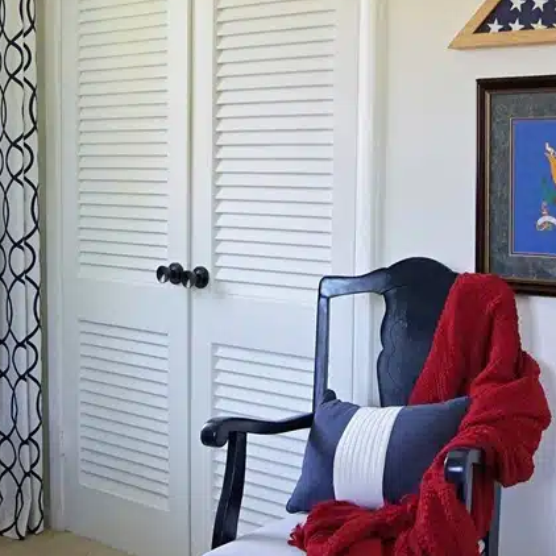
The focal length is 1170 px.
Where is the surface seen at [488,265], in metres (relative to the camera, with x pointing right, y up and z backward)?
(0.47, 0.03, -2.59)

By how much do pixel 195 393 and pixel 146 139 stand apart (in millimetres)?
745

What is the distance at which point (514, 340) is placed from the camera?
2.38m

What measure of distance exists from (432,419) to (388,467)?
135mm

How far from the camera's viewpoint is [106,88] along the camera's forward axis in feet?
11.5

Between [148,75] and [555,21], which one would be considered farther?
[148,75]

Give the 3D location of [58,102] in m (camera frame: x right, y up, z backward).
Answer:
(-0.67, 0.54, -3.66)

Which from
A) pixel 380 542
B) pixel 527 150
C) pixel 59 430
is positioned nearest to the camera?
pixel 380 542

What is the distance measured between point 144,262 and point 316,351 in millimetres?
935

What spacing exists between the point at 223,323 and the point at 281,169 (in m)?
0.47

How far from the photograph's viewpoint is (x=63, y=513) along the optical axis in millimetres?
3786

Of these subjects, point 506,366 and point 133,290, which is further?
point 133,290

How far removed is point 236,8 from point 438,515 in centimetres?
163

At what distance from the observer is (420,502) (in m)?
2.05

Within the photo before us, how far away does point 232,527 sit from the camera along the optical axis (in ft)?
7.92

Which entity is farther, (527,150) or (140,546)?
(140,546)

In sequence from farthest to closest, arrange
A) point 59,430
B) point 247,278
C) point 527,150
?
point 59,430 > point 247,278 > point 527,150

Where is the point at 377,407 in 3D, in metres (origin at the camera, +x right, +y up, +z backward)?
(0.22, -0.29, -2.58)

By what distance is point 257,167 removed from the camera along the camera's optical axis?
10.2ft

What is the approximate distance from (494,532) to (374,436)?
35 centimetres

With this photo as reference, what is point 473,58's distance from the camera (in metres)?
2.60

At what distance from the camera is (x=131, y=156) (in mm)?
3458

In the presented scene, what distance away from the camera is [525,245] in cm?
253
